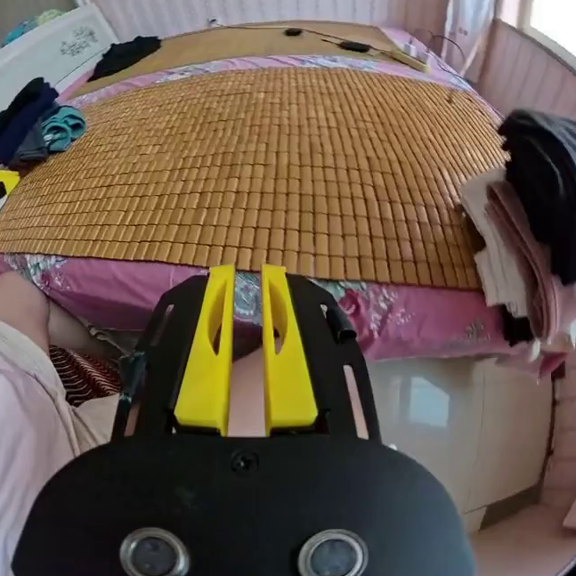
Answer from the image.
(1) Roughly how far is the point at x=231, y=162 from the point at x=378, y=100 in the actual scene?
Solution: ~20.9 inches
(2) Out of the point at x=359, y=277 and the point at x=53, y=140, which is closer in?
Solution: the point at x=359, y=277
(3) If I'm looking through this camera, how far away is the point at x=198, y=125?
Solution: ~22.9 inches
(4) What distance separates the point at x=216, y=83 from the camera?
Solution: ~27.5 inches
